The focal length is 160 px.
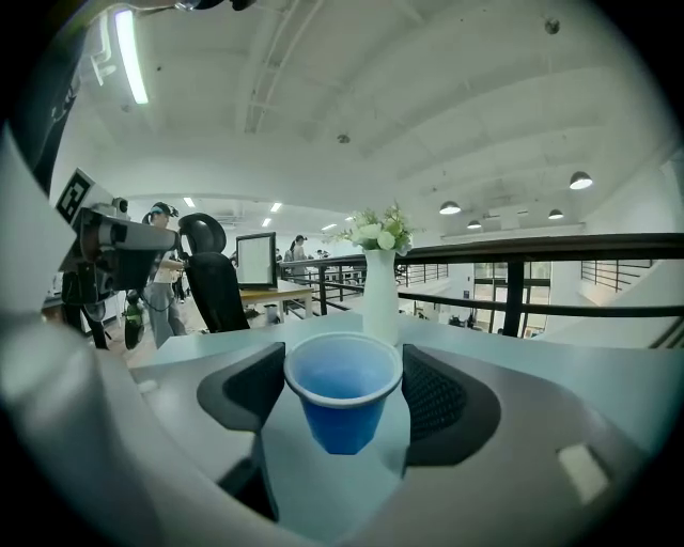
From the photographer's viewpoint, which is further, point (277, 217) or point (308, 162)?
point (277, 217)

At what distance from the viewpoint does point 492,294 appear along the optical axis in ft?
17.60

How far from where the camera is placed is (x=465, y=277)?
20.589ft

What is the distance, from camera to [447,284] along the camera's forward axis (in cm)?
627.6

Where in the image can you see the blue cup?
(344, 401)

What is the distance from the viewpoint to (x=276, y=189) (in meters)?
2.72

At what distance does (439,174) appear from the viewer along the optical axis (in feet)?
12.66

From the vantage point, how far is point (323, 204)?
332.2 centimetres

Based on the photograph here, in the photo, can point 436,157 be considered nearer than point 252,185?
No

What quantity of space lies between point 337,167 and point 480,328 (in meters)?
7.79

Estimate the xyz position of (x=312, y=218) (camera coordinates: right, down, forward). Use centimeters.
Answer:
(-116.1, -200.9, 610.4)

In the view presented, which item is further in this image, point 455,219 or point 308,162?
point 455,219

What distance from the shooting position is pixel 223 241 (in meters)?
0.49

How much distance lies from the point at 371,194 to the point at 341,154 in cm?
127.0

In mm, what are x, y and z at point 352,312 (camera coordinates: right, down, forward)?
(43, 186, 696)

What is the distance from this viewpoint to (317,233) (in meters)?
6.39

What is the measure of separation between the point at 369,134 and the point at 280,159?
1.92 m

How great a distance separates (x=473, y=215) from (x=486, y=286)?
3.14 metres
